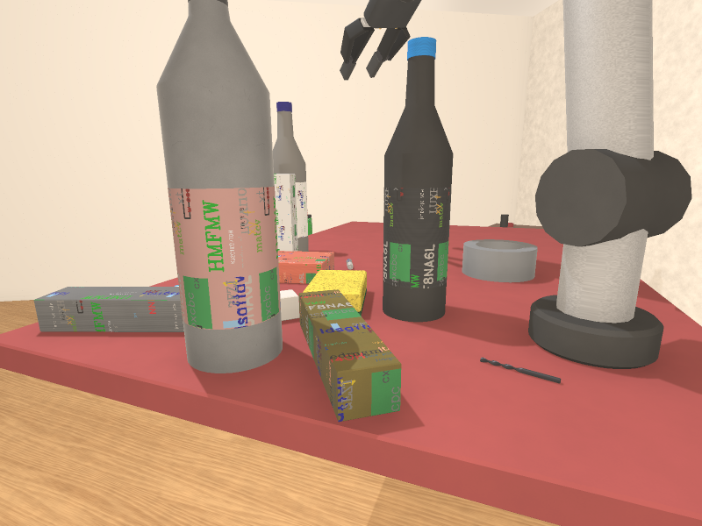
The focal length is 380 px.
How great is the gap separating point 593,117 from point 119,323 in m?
0.498

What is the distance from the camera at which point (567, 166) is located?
332 millimetres

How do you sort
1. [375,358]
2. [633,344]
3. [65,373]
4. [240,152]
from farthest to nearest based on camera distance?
[65,373], [633,344], [240,152], [375,358]

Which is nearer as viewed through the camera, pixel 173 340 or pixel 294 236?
pixel 173 340

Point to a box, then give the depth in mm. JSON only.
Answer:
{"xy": [111, 309], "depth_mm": 409}

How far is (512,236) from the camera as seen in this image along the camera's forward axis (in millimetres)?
1023

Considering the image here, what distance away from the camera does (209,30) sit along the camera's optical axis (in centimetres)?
28.6

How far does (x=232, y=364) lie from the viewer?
0.326 meters

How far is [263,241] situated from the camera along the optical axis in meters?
0.323

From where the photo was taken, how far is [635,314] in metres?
0.359

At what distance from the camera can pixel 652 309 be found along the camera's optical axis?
0.473 metres

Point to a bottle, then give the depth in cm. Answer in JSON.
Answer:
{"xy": [221, 195], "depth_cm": 29.5}

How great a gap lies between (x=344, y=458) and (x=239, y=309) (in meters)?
0.142

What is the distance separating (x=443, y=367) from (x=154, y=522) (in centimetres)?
135.4

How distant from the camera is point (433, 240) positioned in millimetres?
418

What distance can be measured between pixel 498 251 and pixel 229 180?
0.437 metres

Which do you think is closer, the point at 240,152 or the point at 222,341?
the point at 240,152

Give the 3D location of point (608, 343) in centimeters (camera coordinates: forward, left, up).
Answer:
(32.2, -21.7, -6.8)

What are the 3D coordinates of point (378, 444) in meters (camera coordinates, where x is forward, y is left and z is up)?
(0.248, -0.018, -0.118)
